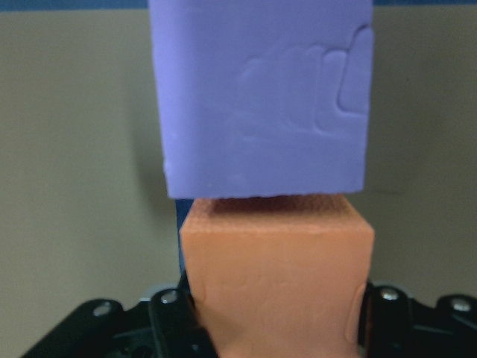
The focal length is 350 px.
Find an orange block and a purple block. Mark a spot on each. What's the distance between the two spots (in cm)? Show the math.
Orange block: at (276, 276), depth ~ 10.9 cm
Purple block: at (264, 104), depth ~ 9.6 cm
Offset across the image ~ 5.1 cm
Depth offset = 10.9 - 9.6 = 1.3 cm
Distance = sqrt(offset across the image**2 + depth offset**2) = sqrt(5.1**2 + 1.3**2) = 5.3 cm
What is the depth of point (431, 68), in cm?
15.0
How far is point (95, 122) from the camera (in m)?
0.16
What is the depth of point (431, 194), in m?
0.16
